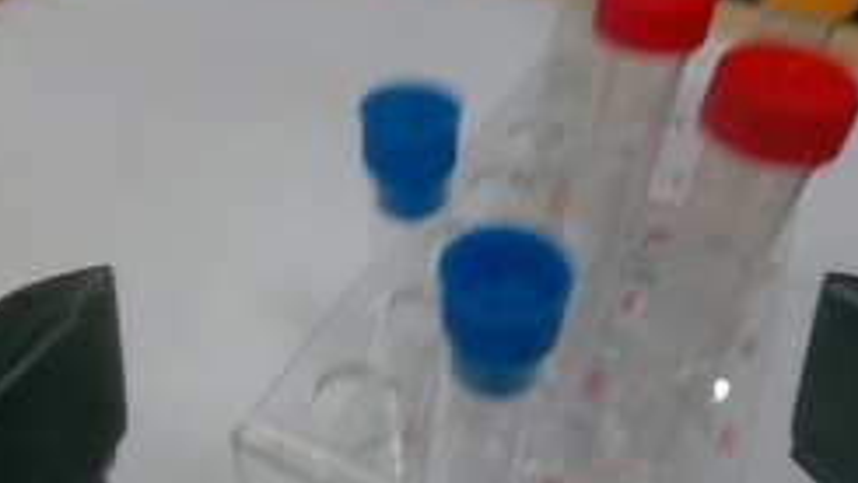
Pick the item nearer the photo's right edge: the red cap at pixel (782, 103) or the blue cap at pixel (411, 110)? the red cap
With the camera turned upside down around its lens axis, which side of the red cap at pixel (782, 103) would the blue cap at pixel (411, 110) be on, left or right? right
